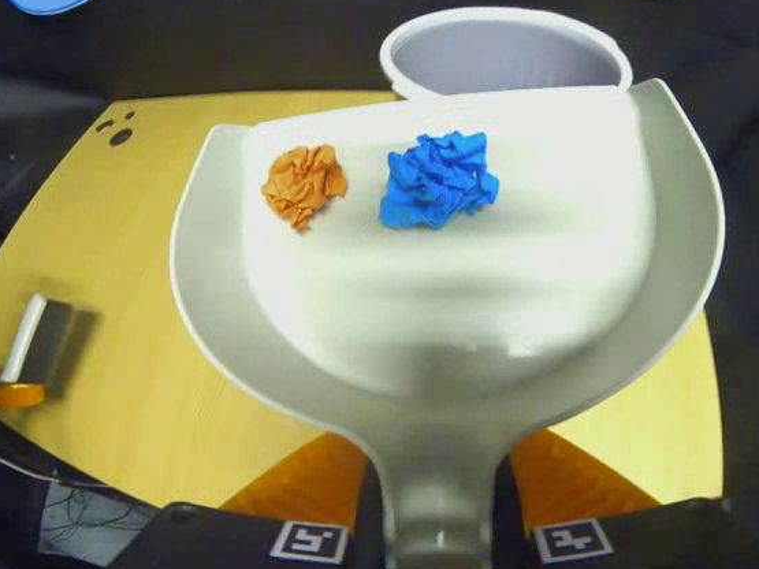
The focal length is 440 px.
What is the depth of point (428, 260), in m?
0.162
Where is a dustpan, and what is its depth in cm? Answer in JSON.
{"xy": [447, 323], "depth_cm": 15.2}
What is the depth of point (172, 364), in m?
0.343
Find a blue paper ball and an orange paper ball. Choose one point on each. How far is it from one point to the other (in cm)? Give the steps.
Blue paper ball: pixel (439, 179), depth ~ 16.8 cm
Orange paper ball: pixel (302, 183), depth ~ 17.7 cm
Gap across the image ~ 5.7 cm
Depth gap = 17.7 - 16.8 = 0.9 cm
Total distance = sqrt(gap across the image**2 + depth gap**2) = sqrt(5.7**2 + 0.9**2) = 5.8 cm
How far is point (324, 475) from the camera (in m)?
0.095
